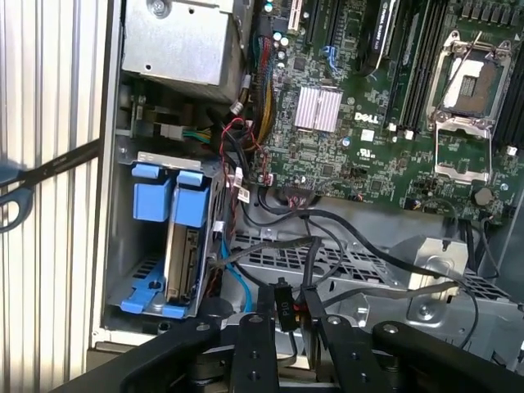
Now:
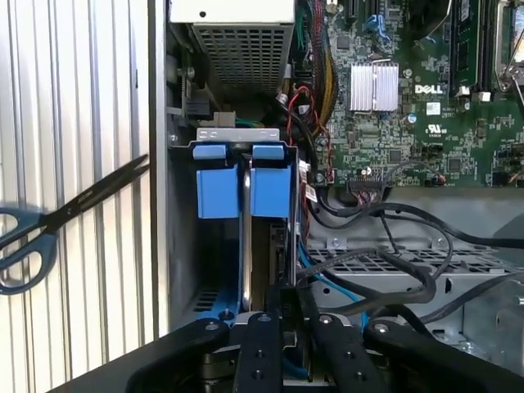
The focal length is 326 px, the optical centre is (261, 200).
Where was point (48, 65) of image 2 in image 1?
[34, 35]
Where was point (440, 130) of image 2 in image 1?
[369, 155]
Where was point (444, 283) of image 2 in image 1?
[329, 284]
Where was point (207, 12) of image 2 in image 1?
[151, 66]
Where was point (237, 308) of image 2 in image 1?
[163, 280]
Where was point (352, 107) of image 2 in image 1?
[297, 123]
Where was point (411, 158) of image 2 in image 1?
[340, 174]
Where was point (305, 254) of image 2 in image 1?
[226, 246]
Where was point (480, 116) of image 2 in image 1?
[405, 149]
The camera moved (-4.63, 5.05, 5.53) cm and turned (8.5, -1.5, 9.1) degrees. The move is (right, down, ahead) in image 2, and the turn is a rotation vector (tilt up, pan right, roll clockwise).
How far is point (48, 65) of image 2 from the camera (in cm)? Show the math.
Same point in image 1: (34, 35)
Lens distortion: small
With the camera's turn undone = (34, 35) rotated by (-8.5, 1.5, -9.1) degrees = (40, 128)
Disparity in y = 128 - 65 = 63 px
Pixels from centre = 128 - 200 = -72 px
Depth = (focal length · move down - pixels from centre · move ahead) / disparity = (326 · 5.05 - (-72) · 5.53) / 63 = (1646.3 - (-398.16)) / 63 = 2044.46 / 63 = 32.5 cm
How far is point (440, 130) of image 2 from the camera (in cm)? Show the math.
Same point in image 1: (369, 155)
Lens distortion: small
With the camera's turn undone = (369, 155) rotated by (-8.5, 1.5, -9.1) degrees = (372, 186)
Disparity in x = 372 - 440 = -68 px
Pixels from centre = 372 - 261 = 111 px
Depth = (focal length · move right - pixels from centre · move ahead) / disparity = (326 · (-4.63) - 111 · 5.53) / (-68) = (-1509.38 - 613.83) / (-68) = -2123.21 / (-68) = 31.2 cm
